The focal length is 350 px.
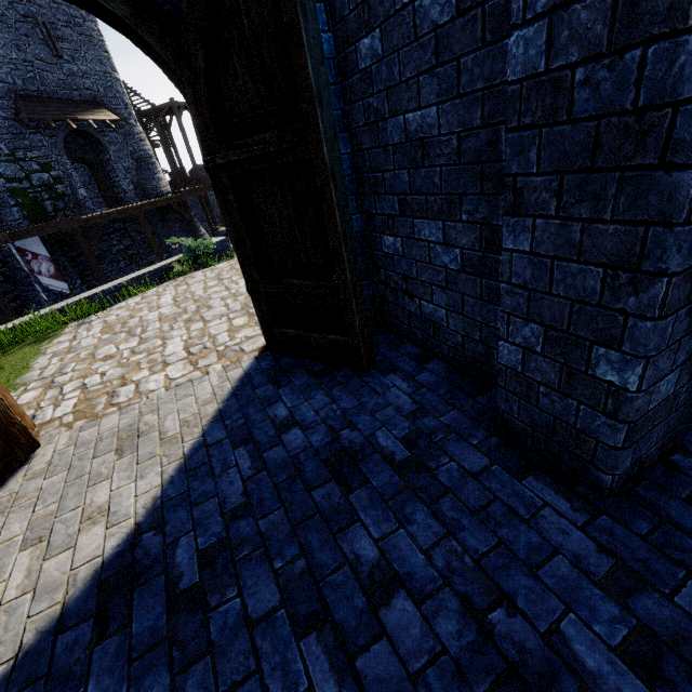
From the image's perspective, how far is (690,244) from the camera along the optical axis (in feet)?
4.16

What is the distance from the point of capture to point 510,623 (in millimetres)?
1548

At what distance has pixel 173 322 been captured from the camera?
585cm

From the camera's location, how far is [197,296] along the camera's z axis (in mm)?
6906

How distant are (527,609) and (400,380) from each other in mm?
1917

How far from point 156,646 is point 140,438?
188cm

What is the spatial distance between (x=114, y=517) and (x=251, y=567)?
1.22m

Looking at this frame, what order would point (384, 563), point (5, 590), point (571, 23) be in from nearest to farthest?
point (571, 23) → point (384, 563) → point (5, 590)

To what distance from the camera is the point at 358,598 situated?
1.74m

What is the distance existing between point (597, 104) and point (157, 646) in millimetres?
3083

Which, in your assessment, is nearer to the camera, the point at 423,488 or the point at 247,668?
the point at 247,668

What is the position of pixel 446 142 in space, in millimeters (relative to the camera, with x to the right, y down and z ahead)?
(679, -1384, 2350)

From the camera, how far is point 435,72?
222 cm

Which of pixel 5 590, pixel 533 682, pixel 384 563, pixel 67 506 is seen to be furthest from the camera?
pixel 67 506

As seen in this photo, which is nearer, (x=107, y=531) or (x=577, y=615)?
(x=577, y=615)

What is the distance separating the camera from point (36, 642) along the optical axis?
184cm

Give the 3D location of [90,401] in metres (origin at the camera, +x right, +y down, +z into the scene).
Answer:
(-2.97, 0.65, 4.02)

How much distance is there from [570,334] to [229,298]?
18.9 ft

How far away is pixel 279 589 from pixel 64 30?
29.2m

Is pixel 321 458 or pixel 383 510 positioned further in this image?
pixel 321 458

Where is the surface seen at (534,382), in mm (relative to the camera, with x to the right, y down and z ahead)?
(1129, 217, 2070)

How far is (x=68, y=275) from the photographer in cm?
1786

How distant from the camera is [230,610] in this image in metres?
1.80
